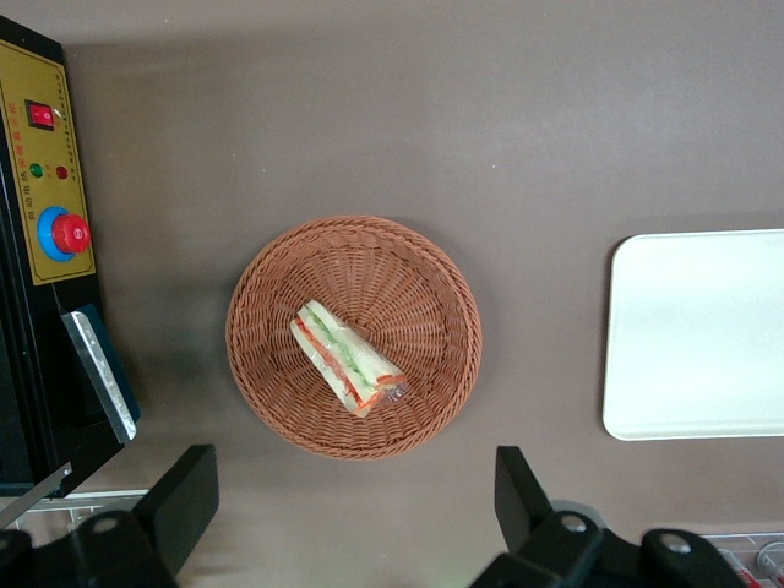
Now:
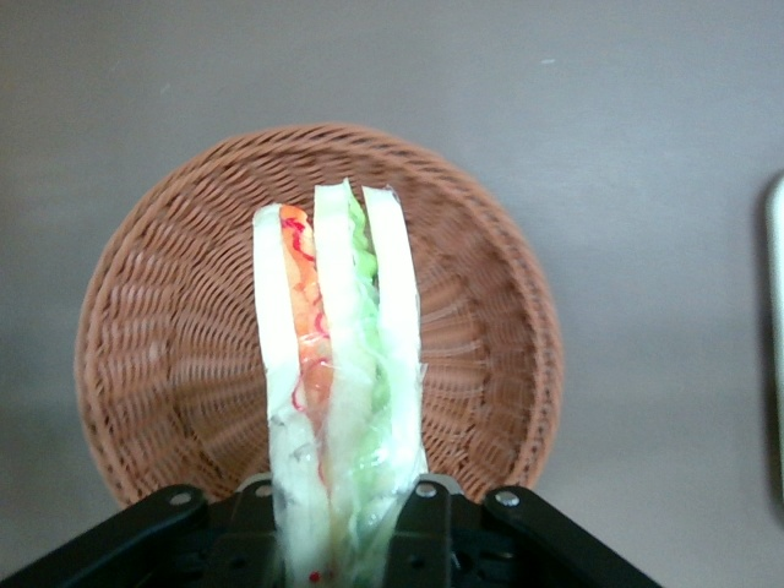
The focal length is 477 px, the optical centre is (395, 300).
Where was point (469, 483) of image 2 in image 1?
[432, 401]
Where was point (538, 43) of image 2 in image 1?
[488, 154]
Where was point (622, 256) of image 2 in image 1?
[528, 281]
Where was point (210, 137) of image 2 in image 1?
[290, 201]
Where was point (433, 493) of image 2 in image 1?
on the gripper
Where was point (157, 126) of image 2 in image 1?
[259, 193]
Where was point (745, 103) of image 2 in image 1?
[607, 196]
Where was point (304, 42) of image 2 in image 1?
[347, 146]
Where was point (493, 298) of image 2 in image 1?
[449, 305]
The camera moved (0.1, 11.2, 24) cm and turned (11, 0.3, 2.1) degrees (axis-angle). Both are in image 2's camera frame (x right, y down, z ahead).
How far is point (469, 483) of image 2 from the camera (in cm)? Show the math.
Match in image 1: (432, 401)
Lens distortion: small
Without the rotation = (432, 401) rotated by (-11, -0.3, -2.1) degrees = (437, 500)
Disparity in x = 437 - 469 = -32 px
Pixels from centre = 437 - 395 = 42 px
Depth = (focal length * move right - pixels from centre * move ahead) / disparity = (477 * 0.1 - 42 * 24) / (-32) = (47.7 - 1008) / (-32) = -960.3 / (-32) = 30.0 cm
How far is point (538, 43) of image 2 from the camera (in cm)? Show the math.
Match in image 1: (488, 154)
Lens distortion: small
Without the rotation = (488, 154) rotated by (-11, -0.3, -2.1) degrees = (478, 247)
Disparity in y = 247 - 43 = 204 px
Pixels from centre = 247 - 300 = -53 px
Depth = (focal length * move down - pixels from centre * move ahead) / disparity = (477 * 11.2 - (-53) * 24) / 204 = (5342.4 - (-1272)) / 204 = 6614.4 / 204 = 32.4 cm
